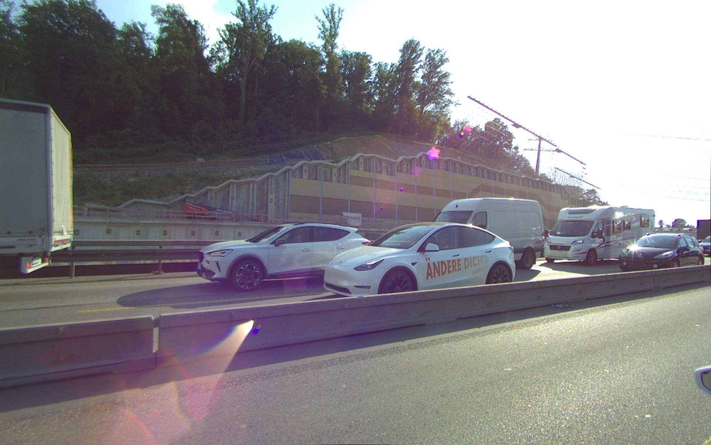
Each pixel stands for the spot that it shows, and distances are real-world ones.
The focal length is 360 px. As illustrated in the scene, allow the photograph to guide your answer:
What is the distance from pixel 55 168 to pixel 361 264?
671 cm

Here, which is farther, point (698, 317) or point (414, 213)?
point (414, 213)

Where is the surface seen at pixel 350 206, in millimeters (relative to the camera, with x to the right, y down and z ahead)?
(-1166, -2806, 56490)

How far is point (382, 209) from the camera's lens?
198 feet

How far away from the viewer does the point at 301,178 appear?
172 feet

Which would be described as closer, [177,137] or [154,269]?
[154,269]

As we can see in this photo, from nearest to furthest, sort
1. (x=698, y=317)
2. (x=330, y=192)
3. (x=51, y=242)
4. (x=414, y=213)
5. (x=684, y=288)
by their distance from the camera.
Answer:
(x=698, y=317)
(x=51, y=242)
(x=684, y=288)
(x=330, y=192)
(x=414, y=213)

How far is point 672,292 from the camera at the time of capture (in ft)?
29.6

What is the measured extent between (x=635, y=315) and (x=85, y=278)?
40.2 feet

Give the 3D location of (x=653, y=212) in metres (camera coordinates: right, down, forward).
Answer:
(15.90, -0.67, 19.66)

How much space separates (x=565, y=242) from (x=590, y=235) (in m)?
1.21

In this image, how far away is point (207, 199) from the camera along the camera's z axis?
45.6 m

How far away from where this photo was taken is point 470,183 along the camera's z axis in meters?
76.3

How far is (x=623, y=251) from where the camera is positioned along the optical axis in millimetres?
14573

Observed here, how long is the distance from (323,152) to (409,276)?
62.4 meters

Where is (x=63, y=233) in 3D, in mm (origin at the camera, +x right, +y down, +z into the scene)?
(-6758, 186, 8364)

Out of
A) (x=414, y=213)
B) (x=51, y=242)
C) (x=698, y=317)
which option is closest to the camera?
(x=698, y=317)

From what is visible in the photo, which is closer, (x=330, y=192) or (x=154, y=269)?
(x=154, y=269)

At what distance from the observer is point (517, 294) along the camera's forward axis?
704cm

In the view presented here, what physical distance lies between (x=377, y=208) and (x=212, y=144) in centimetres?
3449

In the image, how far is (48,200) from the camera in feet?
22.8

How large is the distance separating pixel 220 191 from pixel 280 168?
8399 mm

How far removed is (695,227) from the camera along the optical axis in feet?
126
